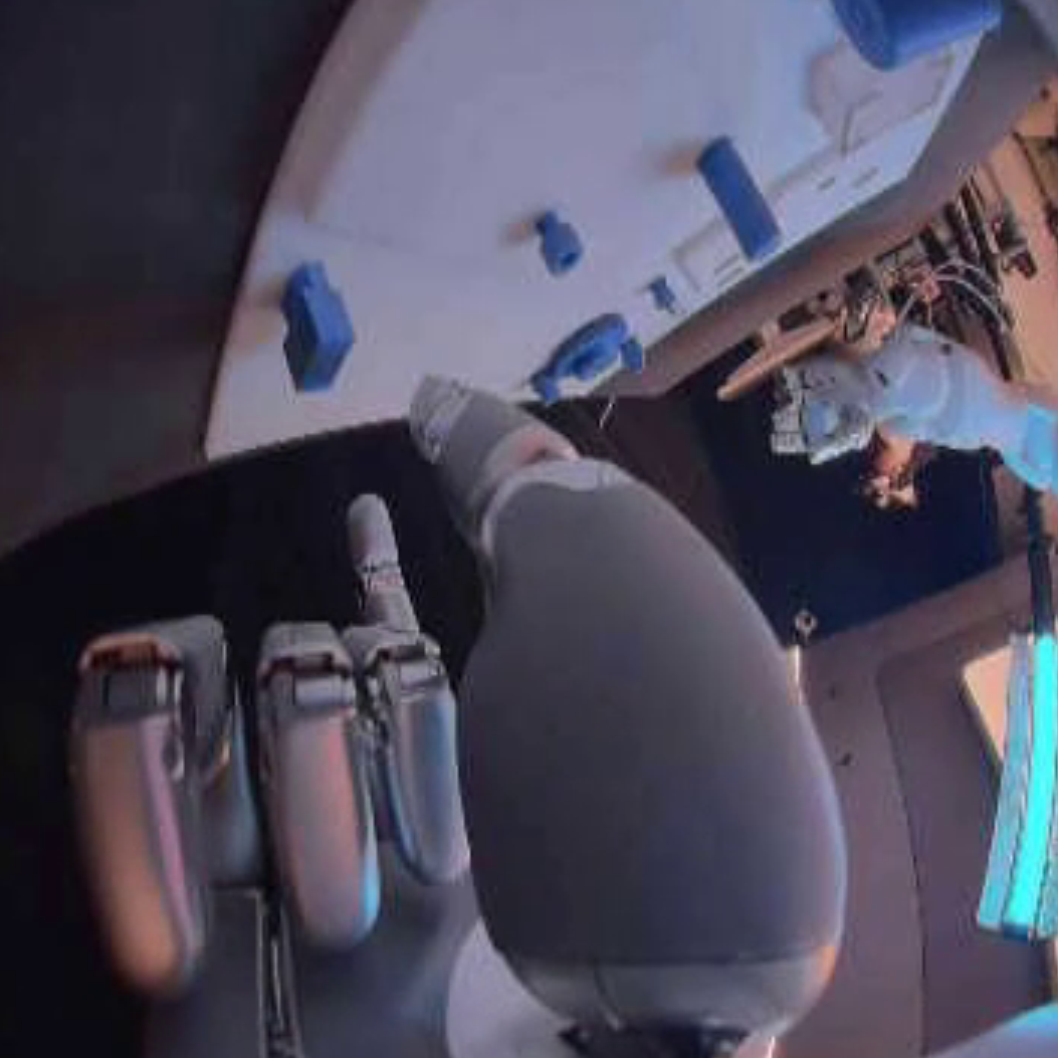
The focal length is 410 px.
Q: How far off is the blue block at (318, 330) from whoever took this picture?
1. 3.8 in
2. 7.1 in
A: 1
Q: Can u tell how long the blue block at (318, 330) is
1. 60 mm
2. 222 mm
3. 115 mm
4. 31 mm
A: 4
